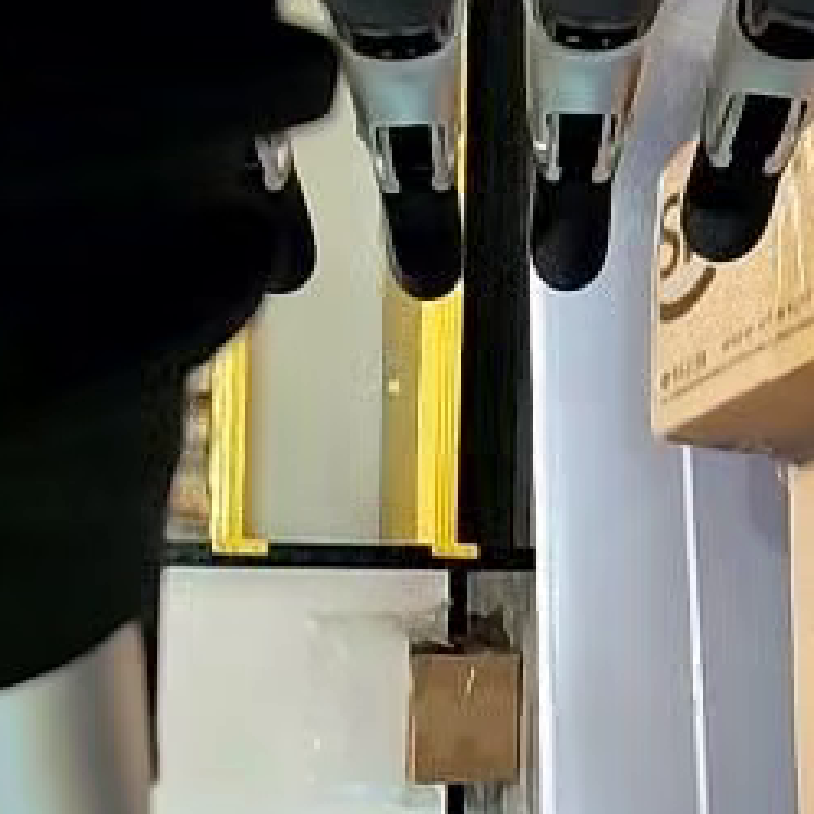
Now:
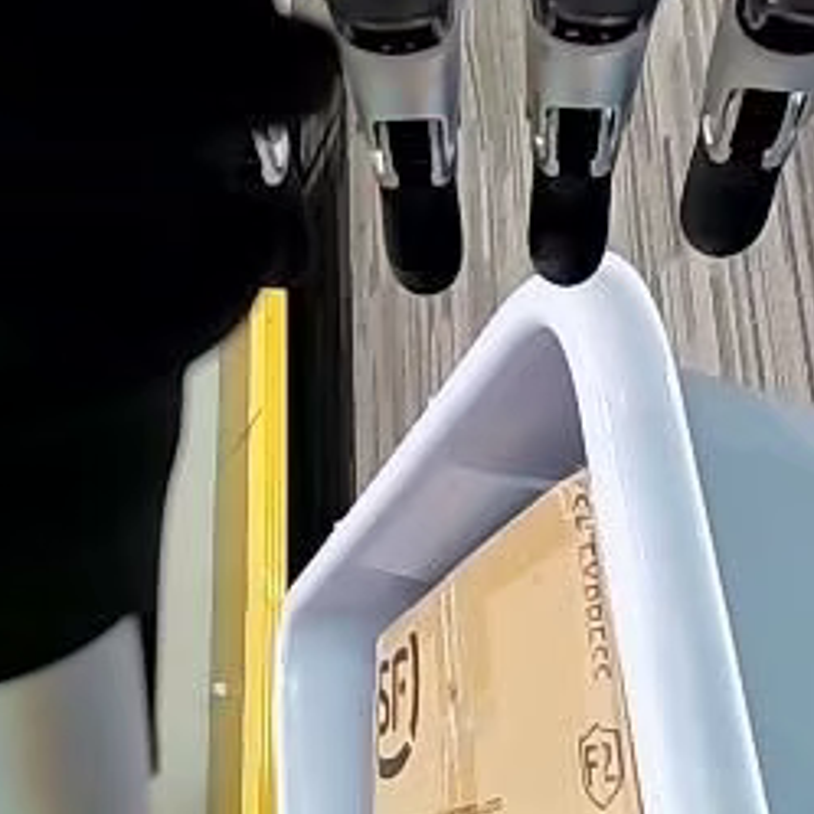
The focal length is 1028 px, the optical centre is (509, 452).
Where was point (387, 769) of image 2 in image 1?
[675, 311]
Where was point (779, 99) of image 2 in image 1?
on the gripper
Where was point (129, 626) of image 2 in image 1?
on the gripper
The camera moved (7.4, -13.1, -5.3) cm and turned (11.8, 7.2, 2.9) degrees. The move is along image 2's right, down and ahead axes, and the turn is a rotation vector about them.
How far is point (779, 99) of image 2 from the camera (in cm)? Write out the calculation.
In image 1: it moves with the camera, so can't triangulate
Depth by eye ~ 13.5 cm
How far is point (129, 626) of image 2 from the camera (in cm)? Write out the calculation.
In image 1: it moves with the camera, so can't triangulate
Depth by eye ~ 6.9 cm
